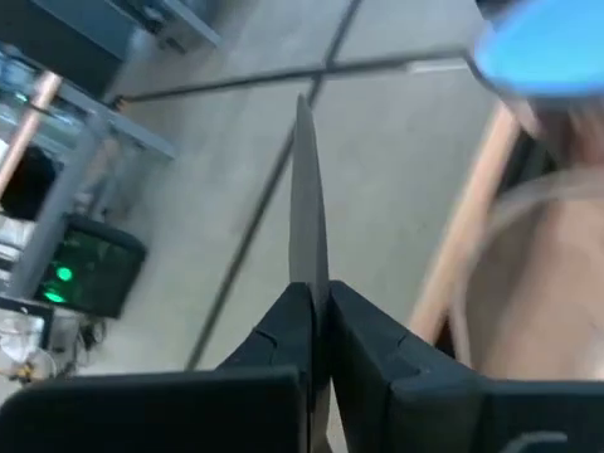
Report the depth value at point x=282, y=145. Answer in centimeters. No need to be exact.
From where the picture was taken, point x=282, y=145 is about 188 cm away.
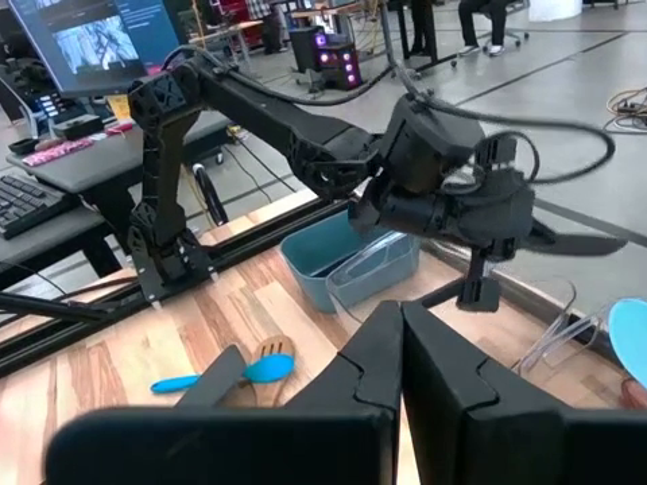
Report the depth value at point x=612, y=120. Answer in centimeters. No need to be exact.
From where the picture was taken, point x=612, y=120 is about 288 cm away.
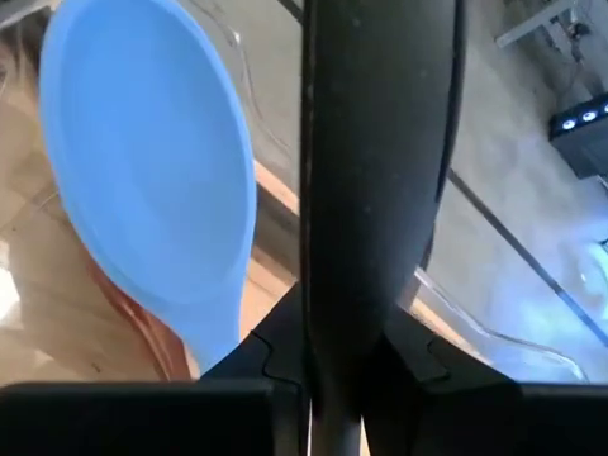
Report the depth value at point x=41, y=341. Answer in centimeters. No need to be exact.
From where the picture was taken, point x=41, y=341 is about 16 cm away.
